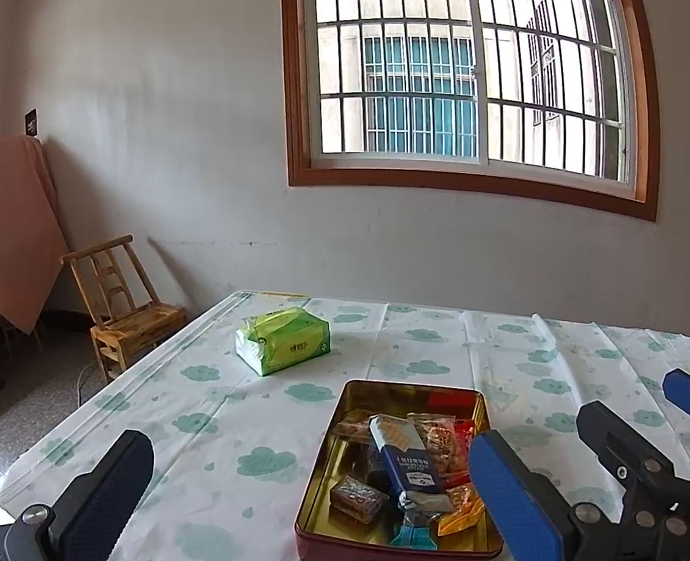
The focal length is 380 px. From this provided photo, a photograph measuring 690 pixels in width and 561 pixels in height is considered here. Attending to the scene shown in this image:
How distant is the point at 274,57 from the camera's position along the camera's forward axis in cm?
134.6

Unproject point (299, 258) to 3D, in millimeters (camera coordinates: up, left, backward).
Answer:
(95, 190, -1575)

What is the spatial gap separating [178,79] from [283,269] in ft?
3.412

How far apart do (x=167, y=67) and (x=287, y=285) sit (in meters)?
1.213

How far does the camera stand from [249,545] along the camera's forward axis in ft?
0.895

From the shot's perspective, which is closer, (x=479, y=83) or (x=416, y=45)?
(x=479, y=83)

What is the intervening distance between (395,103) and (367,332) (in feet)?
3.957

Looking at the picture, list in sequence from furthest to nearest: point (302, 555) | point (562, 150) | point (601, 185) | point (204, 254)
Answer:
point (204, 254), point (562, 150), point (601, 185), point (302, 555)

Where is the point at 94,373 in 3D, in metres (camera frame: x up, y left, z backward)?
(-0.448, 1.284, -1.582)

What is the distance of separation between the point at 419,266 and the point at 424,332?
79.1 cm

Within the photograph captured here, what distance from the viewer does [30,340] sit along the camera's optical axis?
1.865m

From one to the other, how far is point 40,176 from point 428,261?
223.9 cm

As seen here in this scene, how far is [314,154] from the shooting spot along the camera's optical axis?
5.143 ft

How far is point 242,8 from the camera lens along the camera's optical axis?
1.293 m

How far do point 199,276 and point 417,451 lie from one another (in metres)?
1.589

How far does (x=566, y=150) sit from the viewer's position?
138.8 cm

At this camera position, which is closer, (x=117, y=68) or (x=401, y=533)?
(x=401, y=533)

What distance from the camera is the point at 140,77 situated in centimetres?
147.5

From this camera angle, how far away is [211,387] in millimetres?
522

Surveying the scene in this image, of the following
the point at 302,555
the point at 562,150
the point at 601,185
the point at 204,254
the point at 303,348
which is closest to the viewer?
the point at 302,555

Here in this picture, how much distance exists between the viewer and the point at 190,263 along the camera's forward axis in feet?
5.605

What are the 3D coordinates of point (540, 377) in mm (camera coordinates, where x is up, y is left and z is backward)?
(-149, -327, -547)

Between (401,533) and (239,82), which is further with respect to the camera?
(239,82)
